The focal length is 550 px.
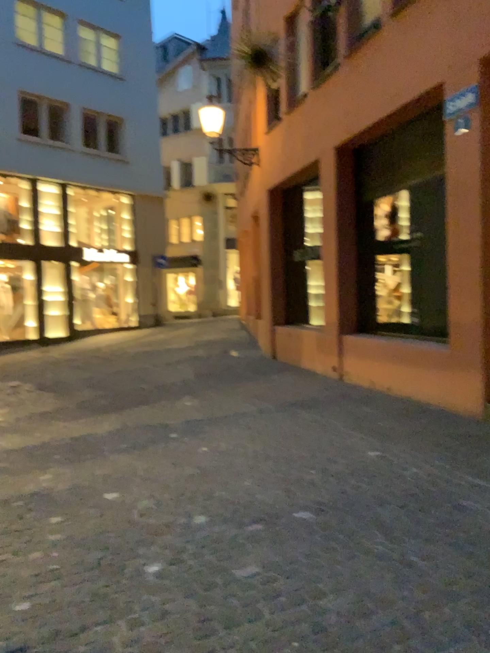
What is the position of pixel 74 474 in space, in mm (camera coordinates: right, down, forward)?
(-1368, 1249, 4398)

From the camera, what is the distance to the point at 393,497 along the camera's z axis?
3346 mm

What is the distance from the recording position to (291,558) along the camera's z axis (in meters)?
2.68

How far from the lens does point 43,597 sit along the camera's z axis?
2.53 meters

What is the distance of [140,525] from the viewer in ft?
10.6

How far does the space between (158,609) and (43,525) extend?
1337 millimetres

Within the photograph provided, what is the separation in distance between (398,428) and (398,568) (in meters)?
2.49

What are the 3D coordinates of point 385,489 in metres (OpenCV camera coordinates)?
(0.90, 1.08, 3.47)

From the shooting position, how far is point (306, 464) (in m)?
4.10

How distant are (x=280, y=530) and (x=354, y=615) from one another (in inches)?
33.7

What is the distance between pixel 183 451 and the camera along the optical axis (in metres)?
4.73

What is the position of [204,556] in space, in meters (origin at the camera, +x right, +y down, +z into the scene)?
(-0.20, 1.20, 2.77)

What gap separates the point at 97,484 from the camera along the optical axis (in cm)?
409

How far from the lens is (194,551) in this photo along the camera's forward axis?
2.84 metres

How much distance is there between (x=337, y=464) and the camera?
4.04 m
